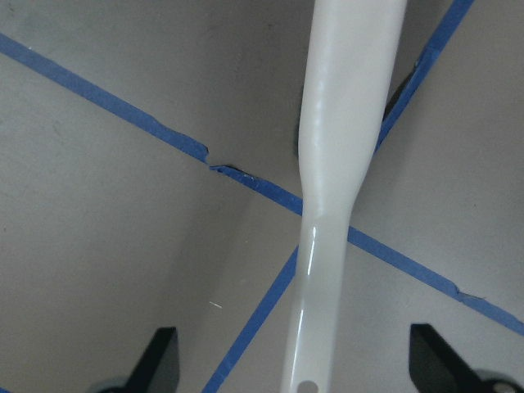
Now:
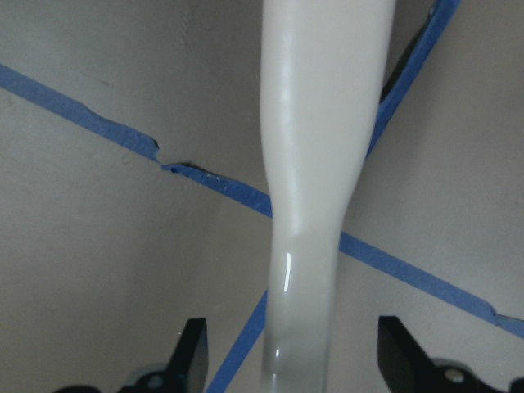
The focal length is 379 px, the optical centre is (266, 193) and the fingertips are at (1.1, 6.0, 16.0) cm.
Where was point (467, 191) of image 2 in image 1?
[439, 195]
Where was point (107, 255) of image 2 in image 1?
[159, 235]
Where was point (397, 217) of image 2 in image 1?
[387, 213]
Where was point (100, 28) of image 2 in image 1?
[172, 61]
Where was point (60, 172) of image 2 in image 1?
[128, 168]
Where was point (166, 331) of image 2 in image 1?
[199, 299]
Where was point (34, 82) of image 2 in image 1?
[117, 98]
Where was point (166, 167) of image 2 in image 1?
[213, 168]
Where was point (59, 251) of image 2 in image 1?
[120, 232]
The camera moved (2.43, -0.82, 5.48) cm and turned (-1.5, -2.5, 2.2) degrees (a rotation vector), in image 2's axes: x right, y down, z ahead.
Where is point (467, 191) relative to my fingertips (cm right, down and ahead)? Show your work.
Same point in image 1: (439, 195)
Lens distortion: small
Without the rotation = (439, 195) rotated by (1.5, 2.5, -2.2) degrees = (459, 178)
Parallax in y = 178 - 191 = -13 px
Pixels from centre = 178 - 193 = -15 px
Depth = (focal length * move down - pixels from centre * move ahead) / parallax = (379 * (-0.82) - (-15) * 5.48) / (-13) = (-310.78 - (-82.2)) / (-13) = -228.58 / (-13) = 17.6 cm
Right of the camera = (x - centre x) * depth / focal length = (467 - 266) * 17.6 / 379 = 9.3 cm
Down from the camera = (y - centre y) * depth / focal length = (191 - 193) * 17.6 / 379 = -0.1 cm
Offset = (right, down, depth) - fingertips = (9.3, -0.1, 17.6) - (1.1, 6.0, 16.0) = (8.2, -6.1, 1.6) cm
Between the fingers? no
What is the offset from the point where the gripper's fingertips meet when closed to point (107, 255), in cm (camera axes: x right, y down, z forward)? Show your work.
Same point in image 1: (159, 235)
Lens distortion: small
Without the rotation = (159, 235) rotated by (1.5, 2.5, -2.2) degrees = (178, 228)
Parallax in x = 178 - 107 = 71 px
Pixels from centre = 178 - 266 = -88 px
Depth = (focal length * move right - pixels from centre * move ahead) / parallax = (379 * 2.43 - (-88) * 5.48) / 71 = (920.97 - (-482.24)) / 71 = 1403.21 / 71 = 19.8 cm
Right of the camera = (x - centre x) * depth / focal length = (107 - 266) * 19.8 / 379 = -8.3 cm
Down from the camera = (y - centre y) * depth / focal length = (255 - 193) * 19.8 / 379 = 3.2 cm
Offset = (right, down, depth) - fingertips = (-8.3, 3.2, 19.8) - (1.1, 6.0, 16.0) = (-9.4, -2.8, 3.8) cm
Between the fingers? no
